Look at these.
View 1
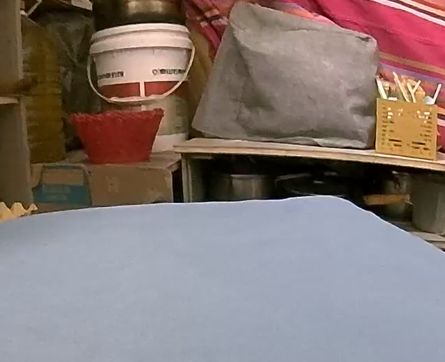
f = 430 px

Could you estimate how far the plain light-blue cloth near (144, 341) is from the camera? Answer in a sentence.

Its depth is about 28.9 cm.

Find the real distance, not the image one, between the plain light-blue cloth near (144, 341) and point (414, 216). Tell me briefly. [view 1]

Estimated: 96.7 cm.

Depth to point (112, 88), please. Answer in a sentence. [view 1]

It's roughly 116.9 cm from the lens.

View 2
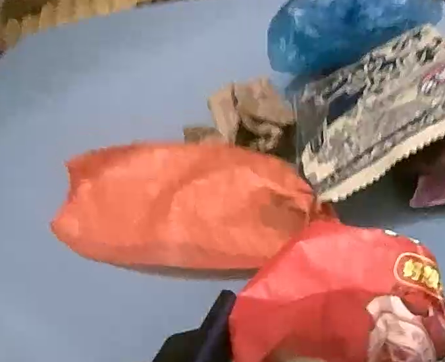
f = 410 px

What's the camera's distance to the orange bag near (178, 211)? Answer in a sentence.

It's roughly 17.3 cm from the lens.

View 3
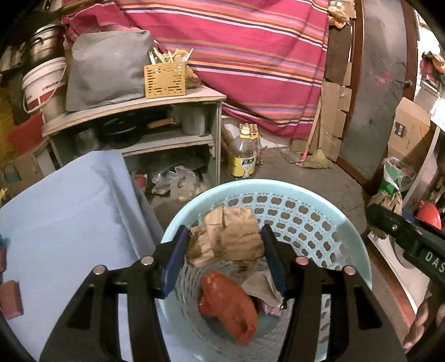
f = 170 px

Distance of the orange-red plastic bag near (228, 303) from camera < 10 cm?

no

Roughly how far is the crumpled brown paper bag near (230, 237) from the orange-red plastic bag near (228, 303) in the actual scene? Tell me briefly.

Estimated: 20.5 cm.

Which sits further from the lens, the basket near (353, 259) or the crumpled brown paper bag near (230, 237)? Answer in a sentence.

It would be the basket.

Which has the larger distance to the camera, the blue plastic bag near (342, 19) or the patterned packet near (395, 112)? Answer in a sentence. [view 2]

The farther one is the blue plastic bag.

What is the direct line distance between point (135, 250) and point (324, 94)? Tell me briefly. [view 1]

71.3 cm or so.

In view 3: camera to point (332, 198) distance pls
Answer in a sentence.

I'd say 99.3 cm.

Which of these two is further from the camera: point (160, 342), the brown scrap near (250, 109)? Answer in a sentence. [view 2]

The farther one is the brown scrap near (250, 109).

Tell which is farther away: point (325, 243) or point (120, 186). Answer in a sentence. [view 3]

It would be point (120, 186).

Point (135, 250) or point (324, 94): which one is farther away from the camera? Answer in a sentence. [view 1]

Point (324, 94) is the more distant one.

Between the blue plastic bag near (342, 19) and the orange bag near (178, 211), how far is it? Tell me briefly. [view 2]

About 14.2 cm apart.

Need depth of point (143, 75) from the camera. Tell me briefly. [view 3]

Roughly 50.8 cm.

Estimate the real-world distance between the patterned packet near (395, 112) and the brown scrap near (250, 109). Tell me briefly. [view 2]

Around 6.8 cm.

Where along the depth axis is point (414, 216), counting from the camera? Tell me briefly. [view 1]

Around 106.6 cm.

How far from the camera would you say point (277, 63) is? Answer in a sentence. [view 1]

It's 104.3 cm away.

